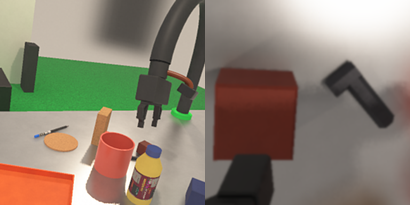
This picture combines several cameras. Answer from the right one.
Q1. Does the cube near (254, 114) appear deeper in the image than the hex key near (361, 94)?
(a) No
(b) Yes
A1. a

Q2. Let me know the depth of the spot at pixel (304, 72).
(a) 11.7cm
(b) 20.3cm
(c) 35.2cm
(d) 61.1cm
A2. b

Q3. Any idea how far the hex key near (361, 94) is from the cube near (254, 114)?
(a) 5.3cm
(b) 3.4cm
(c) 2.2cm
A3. a

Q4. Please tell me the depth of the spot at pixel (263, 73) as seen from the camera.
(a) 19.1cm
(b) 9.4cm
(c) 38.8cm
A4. a

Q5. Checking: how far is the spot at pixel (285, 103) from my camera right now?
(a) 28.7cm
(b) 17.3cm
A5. b

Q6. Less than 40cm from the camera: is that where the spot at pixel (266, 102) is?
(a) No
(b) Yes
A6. b

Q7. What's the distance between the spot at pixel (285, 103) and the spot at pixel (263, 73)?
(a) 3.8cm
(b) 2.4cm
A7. b

